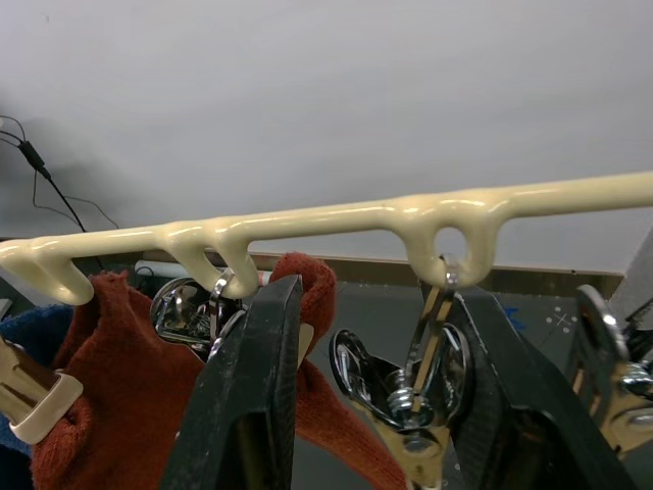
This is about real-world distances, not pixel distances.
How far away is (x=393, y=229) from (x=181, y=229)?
0.172ft

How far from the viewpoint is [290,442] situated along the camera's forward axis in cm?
7.0

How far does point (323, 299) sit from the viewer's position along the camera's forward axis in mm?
119

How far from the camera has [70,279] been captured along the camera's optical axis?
0.380 feet

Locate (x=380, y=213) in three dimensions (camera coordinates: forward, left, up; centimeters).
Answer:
(8.2, -1.1, 0.7)

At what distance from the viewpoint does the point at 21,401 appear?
0.11m

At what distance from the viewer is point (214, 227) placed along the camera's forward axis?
9.6cm

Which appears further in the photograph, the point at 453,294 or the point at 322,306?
the point at 322,306

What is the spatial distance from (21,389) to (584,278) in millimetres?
1036

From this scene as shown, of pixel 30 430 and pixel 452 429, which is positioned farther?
pixel 30 430

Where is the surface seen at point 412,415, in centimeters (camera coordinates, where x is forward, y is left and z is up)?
(9.6, -2.1, -4.0)

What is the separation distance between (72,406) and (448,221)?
0.12 metres

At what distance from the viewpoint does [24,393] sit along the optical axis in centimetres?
10.9

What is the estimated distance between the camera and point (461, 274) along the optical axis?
0.08 metres

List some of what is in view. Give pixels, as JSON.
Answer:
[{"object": "metal clip", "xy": [403, 388]}, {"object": "red sock", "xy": [113, 409]}]

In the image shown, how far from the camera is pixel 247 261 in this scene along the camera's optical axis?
0.10 m

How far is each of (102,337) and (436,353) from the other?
0.10 m
